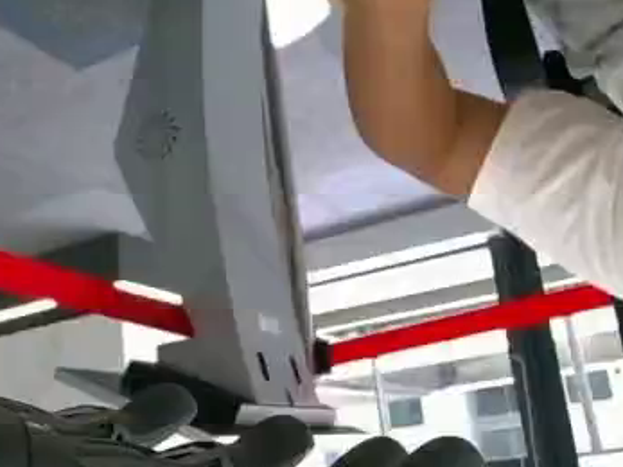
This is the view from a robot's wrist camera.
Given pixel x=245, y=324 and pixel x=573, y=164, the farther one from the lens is pixel x=245, y=324.
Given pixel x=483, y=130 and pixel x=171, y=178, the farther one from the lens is pixel x=171, y=178.
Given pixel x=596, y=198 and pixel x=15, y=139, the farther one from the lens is pixel x=15, y=139.
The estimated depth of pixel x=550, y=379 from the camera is 3.3 m.
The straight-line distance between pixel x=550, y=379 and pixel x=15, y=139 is 2.3 m.
